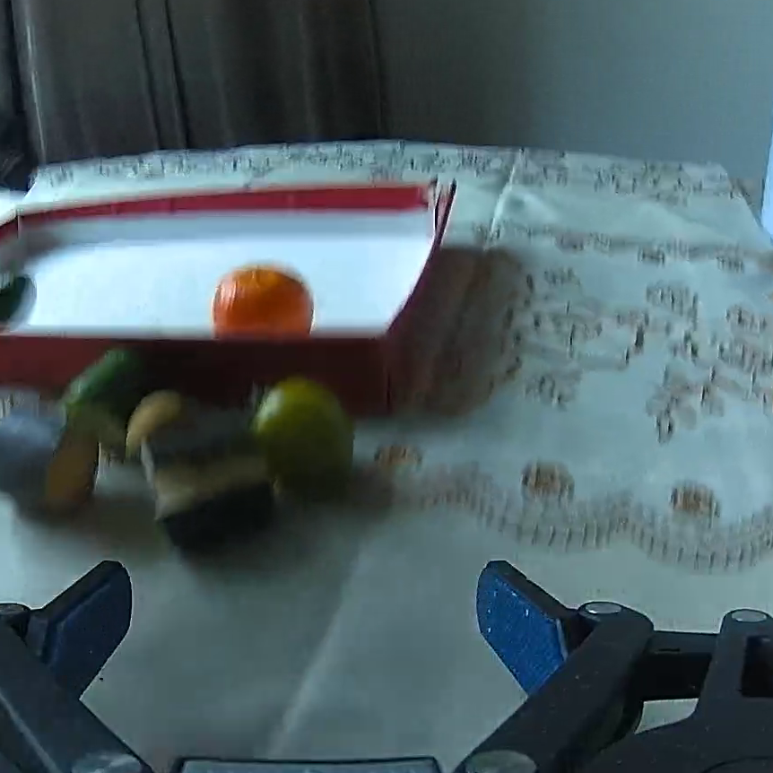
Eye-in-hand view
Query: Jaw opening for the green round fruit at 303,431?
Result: 0.030 m.
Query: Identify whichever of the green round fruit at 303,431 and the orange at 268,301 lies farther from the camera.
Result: The orange.
